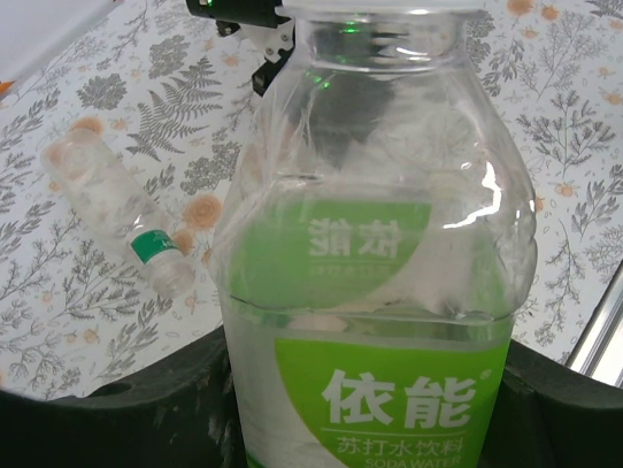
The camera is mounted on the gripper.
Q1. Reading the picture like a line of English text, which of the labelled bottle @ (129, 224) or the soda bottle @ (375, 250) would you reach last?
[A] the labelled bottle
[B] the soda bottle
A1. B

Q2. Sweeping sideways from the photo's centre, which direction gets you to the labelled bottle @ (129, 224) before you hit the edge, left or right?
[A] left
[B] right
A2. A

